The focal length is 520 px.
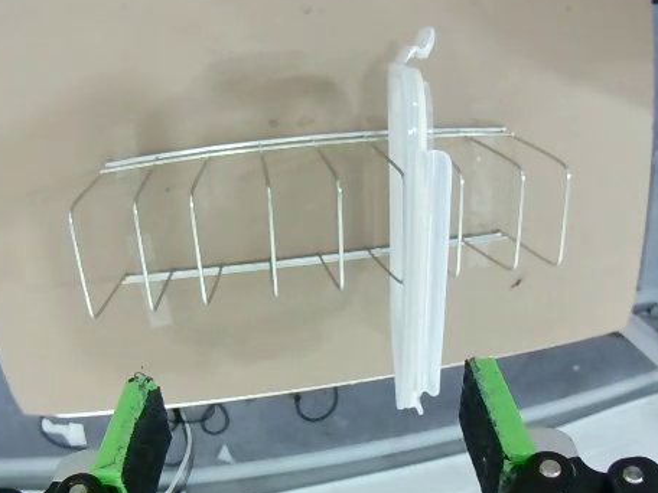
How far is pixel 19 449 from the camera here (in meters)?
1.414

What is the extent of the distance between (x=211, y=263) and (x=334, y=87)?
15.7 centimetres

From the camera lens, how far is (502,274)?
1.418 ft

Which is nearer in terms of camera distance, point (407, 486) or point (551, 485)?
point (551, 485)

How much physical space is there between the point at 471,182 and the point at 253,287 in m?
0.188

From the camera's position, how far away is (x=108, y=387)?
410mm

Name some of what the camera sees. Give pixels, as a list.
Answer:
- wire rack (312, 222)

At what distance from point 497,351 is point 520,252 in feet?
0.313

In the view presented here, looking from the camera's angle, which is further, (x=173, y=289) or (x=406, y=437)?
(x=406, y=437)

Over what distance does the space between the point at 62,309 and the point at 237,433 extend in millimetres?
1245

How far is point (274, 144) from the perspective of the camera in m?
0.363

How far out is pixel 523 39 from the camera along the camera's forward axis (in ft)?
1.207

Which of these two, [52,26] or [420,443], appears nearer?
[52,26]

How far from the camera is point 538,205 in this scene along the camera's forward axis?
16.41 inches

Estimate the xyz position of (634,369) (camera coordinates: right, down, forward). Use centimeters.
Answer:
(115.9, 45.7, 172.8)

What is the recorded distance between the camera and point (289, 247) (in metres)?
0.393

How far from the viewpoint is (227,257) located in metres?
0.388

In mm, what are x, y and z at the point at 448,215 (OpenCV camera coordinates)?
(51, -14, 223)
